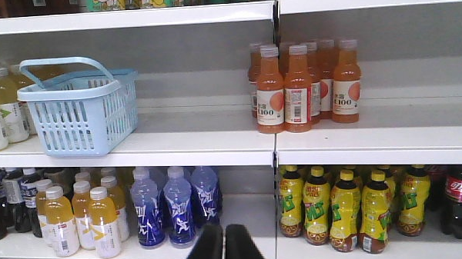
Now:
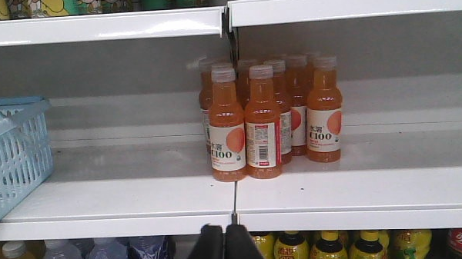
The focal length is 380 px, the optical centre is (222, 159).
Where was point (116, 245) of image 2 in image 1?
[184, 181]
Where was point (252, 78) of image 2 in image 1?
[291, 54]
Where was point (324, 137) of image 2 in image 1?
[346, 102]
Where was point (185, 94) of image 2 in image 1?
[236, 72]
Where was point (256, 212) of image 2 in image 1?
[291, 150]
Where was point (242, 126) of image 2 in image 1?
[282, 91]
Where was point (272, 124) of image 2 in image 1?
[305, 90]
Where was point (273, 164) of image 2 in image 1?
[305, 121]
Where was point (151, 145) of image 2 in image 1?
[208, 112]
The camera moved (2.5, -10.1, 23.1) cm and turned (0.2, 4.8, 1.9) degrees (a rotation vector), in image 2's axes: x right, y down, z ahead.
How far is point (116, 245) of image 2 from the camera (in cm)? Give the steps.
Match in image 1: (184, 181)
Lens distortion: small
Without the rotation = (184, 181) rotated by (-0.2, -4.8, -1.9) degrees = (152, 184)
Disparity in y = 184 − 245 = -61 px
Pixels from centre = 184 − 159 = 25 px
Depth = (focal length × move down − pixels from centre × move ahead) ÷ disparity = (380 × (-10.1) − 25 × 23.1) ÷ (-61) = (-3838 − 577.5) ÷ (-61) = -4415.5 ÷ (-61) = 72.4 cm
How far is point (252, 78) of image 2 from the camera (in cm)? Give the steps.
Match in image 1: (291, 54)
Lens distortion: small
Without the rotation = (291, 54) rotated by (-0.2, -4.8, -1.9) degrees = (255, 55)
Disparity in y = 55 − 78 = -23 px
Pixels from centre = 55 − 159 = -104 px
Depth = (focal length × move down − pixels from centre × move ahead) ÷ disparity = (380 × (-10.1) − (-104) × 23.1) ÷ (-23) = (-3838 − (-2402.4)) ÷ (-23) = -1435.6 ÷ (-23) = 62.4 cm
